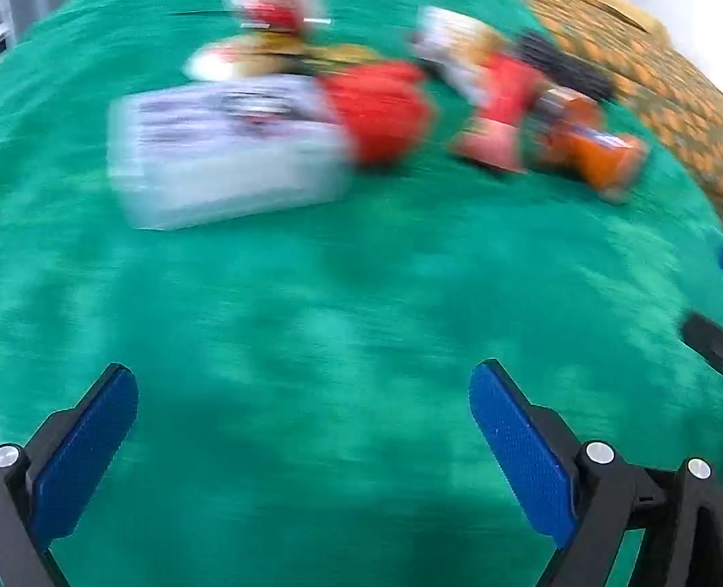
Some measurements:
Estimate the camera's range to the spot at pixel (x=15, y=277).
4.8 inches

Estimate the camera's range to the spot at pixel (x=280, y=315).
5.7 inches

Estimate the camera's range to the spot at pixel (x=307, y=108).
6.6 inches

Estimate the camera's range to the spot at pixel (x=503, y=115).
8.5 inches

